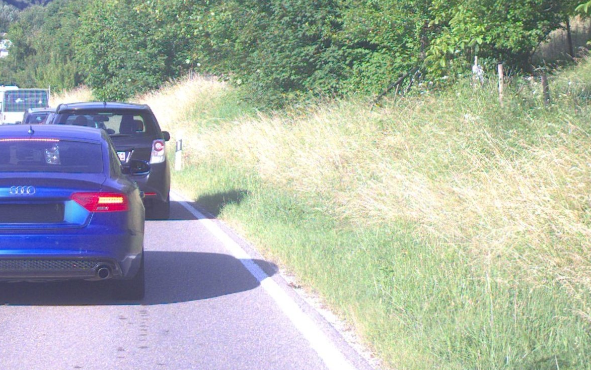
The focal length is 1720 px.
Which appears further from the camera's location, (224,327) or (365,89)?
(365,89)

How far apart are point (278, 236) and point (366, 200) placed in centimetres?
314

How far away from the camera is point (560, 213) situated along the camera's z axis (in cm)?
1280

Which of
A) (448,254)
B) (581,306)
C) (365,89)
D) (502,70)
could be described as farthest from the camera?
(365,89)

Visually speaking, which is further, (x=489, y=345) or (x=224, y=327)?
(x=224, y=327)

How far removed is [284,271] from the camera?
16624mm

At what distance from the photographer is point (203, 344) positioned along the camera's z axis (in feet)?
36.7

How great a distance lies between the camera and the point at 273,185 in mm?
28350

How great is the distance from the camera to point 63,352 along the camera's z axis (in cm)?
1082

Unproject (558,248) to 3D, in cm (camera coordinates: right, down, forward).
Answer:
(202, 48, 1341)

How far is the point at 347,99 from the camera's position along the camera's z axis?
46.1 meters

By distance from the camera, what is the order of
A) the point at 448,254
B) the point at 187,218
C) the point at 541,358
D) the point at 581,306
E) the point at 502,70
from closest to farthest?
the point at 541,358
the point at 581,306
the point at 448,254
the point at 187,218
the point at 502,70

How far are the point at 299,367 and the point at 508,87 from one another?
23.3 m

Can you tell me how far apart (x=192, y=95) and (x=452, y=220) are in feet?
198

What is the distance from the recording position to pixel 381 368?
10.5 metres

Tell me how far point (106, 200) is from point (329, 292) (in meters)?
2.65

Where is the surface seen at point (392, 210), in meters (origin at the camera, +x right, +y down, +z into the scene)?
(1.07, 0.28, 19.12)

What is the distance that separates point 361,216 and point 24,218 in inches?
377

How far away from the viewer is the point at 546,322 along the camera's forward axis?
421 inches

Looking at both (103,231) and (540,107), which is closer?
(103,231)

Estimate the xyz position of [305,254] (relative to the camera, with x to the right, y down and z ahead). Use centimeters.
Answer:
(10, 69, 1711)

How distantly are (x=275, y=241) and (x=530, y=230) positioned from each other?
5527mm

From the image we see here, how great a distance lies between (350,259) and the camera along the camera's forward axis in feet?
55.1
